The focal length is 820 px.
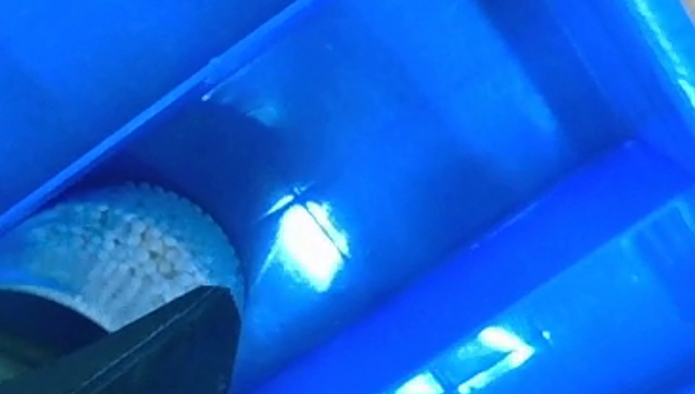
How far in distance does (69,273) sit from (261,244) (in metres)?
0.085

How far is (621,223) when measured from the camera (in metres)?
0.190

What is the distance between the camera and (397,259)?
0.815 ft

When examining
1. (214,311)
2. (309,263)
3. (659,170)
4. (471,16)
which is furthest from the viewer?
(309,263)

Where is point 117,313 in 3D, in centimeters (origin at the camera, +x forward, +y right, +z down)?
(16.5, -4.3, 2.2)

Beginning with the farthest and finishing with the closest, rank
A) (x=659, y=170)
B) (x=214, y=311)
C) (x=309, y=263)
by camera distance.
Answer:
(x=309, y=263)
(x=659, y=170)
(x=214, y=311)

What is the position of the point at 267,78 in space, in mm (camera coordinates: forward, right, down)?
(237, -22, -33)

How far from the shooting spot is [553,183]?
24.0cm

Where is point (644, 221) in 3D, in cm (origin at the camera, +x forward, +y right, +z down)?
(18.3, 6.9, 0.6)

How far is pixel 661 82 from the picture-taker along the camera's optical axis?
15.4 centimetres

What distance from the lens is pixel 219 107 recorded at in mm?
240

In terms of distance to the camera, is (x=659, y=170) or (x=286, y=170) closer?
(x=659, y=170)

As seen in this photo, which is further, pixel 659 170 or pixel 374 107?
pixel 374 107

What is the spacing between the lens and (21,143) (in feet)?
0.809

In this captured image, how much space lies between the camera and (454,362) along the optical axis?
0.256m

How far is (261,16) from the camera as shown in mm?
233

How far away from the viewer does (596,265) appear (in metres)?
0.244

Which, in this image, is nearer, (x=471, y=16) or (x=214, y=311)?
(x=214, y=311)

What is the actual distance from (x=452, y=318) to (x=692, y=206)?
70 mm

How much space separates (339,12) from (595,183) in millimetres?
85

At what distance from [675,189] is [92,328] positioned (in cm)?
12.7

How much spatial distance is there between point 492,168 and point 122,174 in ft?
0.347

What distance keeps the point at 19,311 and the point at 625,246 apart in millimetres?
168
